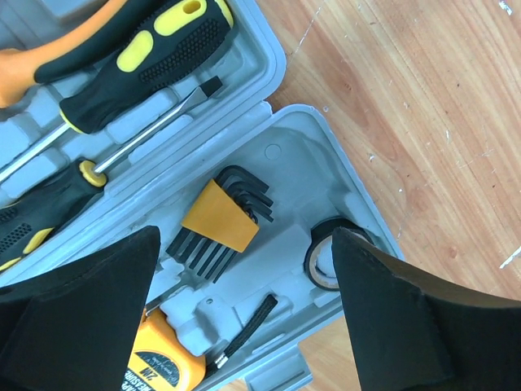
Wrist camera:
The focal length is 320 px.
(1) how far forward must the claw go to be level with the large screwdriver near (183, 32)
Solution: Approx. 5 centimeters.
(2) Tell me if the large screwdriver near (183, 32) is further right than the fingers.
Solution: No.
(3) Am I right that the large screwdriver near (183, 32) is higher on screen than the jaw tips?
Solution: Yes.
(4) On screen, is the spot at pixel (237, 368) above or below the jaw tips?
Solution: The spot at pixel (237, 368) appears below the jaw tips in the photo.
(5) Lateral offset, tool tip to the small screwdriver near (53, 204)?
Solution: Roughly 9 centimeters left.
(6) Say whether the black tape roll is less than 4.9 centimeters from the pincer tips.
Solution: No.
